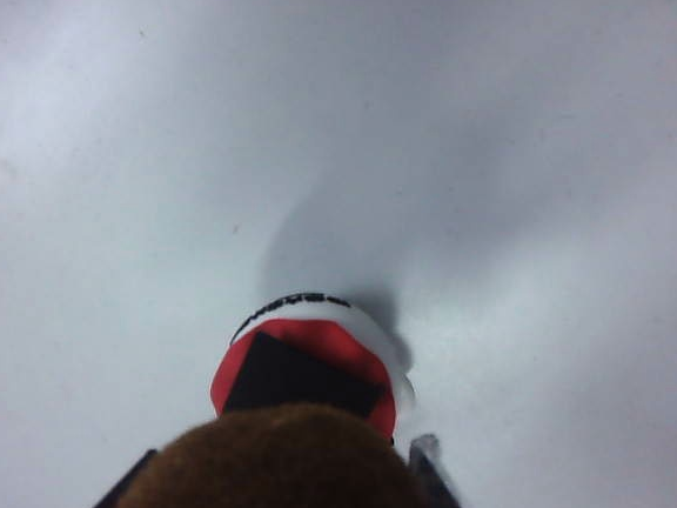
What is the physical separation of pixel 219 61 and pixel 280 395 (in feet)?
0.363

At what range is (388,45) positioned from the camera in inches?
6.69

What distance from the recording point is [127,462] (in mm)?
218

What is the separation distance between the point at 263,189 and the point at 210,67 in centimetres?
4.4

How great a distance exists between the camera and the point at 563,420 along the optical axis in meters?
0.192

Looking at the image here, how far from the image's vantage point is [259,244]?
19.0 cm

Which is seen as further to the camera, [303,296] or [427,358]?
[427,358]

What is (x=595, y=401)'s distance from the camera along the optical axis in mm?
189

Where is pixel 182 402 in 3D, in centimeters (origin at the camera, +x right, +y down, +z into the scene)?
(-6.1, 5.8, 20.9)

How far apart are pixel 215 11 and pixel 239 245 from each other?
78mm

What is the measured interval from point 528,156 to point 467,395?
8.6cm

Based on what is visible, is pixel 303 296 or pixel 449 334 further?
pixel 449 334

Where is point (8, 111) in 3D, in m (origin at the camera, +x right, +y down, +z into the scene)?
(-0.118, -0.051, 0.190)

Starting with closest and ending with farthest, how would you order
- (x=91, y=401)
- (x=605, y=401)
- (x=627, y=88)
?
(x=627, y=88) < (x=605, y=401) < (x=91, y=401)

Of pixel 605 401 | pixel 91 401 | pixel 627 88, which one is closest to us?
pixel 627 88

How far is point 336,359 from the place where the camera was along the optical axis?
148mm

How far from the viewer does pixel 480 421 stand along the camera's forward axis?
196mm

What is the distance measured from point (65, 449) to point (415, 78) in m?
0.200

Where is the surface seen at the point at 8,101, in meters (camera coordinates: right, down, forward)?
(-0.117, -0.054, 0.190)

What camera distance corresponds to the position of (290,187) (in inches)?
7.25

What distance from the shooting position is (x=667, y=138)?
0.166 m
